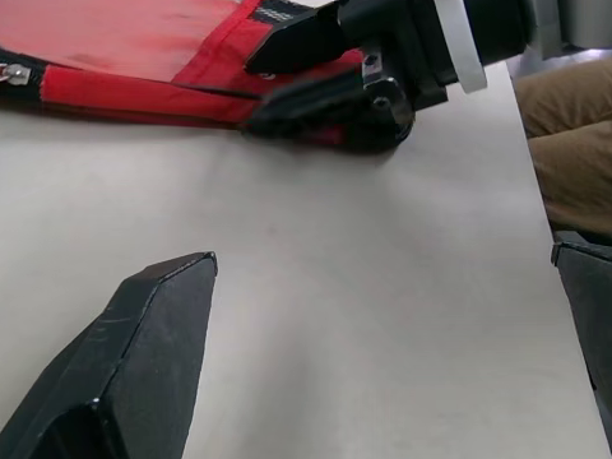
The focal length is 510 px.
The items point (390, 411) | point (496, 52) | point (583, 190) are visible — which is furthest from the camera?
point (583, 190)

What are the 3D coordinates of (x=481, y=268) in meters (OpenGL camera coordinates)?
(0.072, -0.016, -0.204)

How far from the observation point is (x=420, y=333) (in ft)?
0.58

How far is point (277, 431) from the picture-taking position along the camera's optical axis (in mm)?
148

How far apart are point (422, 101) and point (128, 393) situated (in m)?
0.20

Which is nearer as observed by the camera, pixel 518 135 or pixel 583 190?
pixel 518 135

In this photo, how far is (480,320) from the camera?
0.609 feet

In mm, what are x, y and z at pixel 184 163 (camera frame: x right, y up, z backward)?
(-51, 28, -217)

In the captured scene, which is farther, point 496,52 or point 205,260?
point 496,52

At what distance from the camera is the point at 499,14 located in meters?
0.19

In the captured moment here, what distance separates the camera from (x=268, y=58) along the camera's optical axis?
0.25 meters

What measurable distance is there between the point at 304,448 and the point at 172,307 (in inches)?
3.32

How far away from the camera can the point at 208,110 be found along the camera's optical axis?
0.23m

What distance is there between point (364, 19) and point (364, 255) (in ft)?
0.32

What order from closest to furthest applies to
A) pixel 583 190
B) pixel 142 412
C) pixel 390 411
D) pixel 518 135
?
pixel 142 412
pixel 390 411
pixel 518 135
pixel 583 190

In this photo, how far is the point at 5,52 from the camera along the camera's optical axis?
22.1cm

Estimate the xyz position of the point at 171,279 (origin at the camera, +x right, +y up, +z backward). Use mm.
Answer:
(-21, -8, -83)

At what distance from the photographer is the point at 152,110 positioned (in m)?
0.23

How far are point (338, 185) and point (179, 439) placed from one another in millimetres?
156

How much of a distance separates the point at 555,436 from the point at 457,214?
0.10m

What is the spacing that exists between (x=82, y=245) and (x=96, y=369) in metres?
0.13

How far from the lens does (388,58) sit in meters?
0.21

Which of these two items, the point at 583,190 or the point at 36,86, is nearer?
the point at 36,86
